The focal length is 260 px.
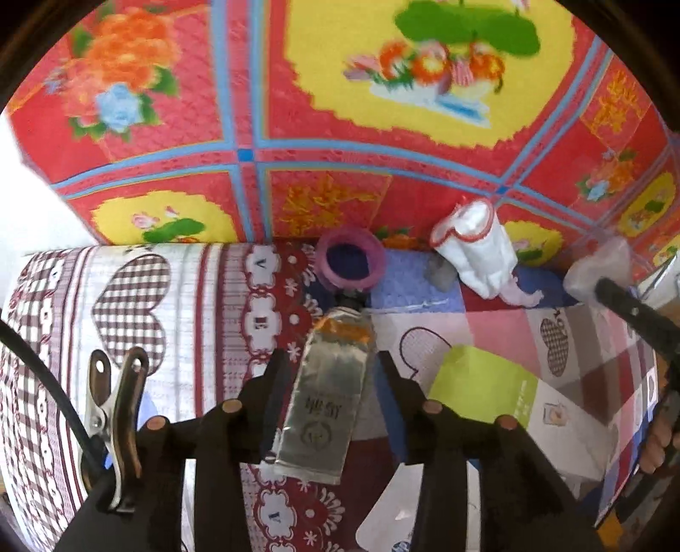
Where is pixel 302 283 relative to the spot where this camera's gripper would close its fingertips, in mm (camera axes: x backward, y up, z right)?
(-98, 41, -24)

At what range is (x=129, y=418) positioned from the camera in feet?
0.162

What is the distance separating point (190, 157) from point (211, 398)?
0.180 metres

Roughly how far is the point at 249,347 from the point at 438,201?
20.3 cm

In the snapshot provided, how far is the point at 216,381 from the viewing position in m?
0.181

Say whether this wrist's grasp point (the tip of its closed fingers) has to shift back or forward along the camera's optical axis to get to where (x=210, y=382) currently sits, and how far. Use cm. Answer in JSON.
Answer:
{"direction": "forward", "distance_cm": 4.9}

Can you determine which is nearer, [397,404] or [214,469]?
[214,469]

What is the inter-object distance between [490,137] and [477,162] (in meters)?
0.026

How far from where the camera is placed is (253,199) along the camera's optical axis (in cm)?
19.7

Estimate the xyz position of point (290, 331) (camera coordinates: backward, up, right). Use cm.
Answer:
(-20.9, -3.3, -3.2)

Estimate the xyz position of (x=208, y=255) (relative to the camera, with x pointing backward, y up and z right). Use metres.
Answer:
(-0.223, 0.032, -0.113)

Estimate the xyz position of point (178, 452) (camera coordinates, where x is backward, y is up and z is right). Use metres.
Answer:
(-0.061, -0.052, -0.049)

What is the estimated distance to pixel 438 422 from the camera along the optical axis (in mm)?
69

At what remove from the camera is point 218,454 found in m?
0.056

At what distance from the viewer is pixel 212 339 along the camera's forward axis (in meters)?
0.194

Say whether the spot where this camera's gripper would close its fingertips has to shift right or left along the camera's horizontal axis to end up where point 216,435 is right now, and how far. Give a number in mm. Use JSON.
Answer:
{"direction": "left", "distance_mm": 33}

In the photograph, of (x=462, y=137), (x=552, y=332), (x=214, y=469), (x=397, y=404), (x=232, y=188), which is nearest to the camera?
(x=214, y=469)

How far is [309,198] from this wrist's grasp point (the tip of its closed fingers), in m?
0.131

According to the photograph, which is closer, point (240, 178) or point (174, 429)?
point (174, 429)

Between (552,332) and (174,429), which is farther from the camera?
(552,332)

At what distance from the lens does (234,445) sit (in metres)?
0.064

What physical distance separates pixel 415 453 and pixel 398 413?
0.016m

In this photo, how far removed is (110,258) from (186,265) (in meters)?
0.104

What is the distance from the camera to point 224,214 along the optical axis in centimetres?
20.6

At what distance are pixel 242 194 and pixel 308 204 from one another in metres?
0.055

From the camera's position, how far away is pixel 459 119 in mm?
134

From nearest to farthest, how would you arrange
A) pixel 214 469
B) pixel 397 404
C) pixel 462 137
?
pixel 214 469 < pixel 397 404 < pixel 462 137
